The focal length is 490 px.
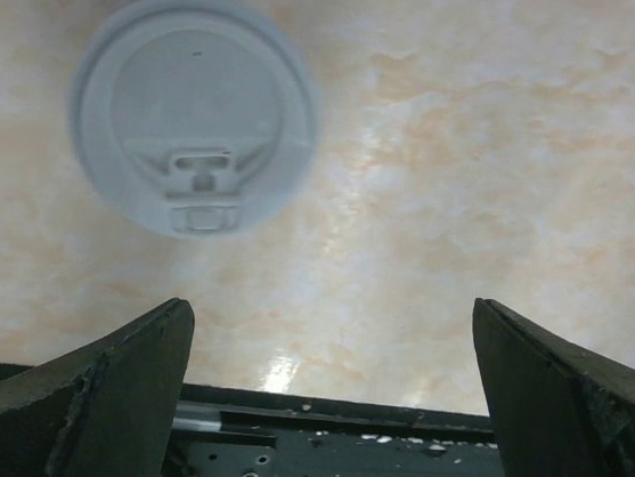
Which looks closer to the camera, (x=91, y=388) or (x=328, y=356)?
(x=91, y=388)

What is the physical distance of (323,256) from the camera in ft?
1.083

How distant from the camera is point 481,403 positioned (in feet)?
1.449

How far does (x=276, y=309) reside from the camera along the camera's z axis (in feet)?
1.120

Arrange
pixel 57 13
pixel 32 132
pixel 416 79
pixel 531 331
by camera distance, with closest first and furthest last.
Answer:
1. pixel 531 331
2. pixel 57 13
3. pixel 32 132
4. pixel 416 79

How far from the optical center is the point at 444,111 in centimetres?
30.4

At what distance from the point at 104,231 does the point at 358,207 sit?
154 mm

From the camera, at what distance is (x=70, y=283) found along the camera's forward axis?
0.297 m

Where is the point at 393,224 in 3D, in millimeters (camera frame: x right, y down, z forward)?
(52, -10, 333)

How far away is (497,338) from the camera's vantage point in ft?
0.406

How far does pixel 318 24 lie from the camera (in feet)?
0.869

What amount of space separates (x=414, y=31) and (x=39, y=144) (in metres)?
0.211

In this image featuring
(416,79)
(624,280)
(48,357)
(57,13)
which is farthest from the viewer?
(624,280)

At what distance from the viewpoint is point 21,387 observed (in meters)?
0.083

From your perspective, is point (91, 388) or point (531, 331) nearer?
point (91, 388)

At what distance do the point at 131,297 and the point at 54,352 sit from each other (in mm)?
62

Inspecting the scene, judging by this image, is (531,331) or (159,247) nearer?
(531,331)

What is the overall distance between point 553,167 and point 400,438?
0.863 feet

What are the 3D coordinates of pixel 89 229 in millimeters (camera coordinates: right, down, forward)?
(-131, -5, 286)

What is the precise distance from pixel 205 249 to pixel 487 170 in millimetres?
193

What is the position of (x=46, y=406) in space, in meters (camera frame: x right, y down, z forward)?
(-0.041, 0.025, 0.074)

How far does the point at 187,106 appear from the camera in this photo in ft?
0.557

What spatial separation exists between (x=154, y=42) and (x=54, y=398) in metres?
0.120
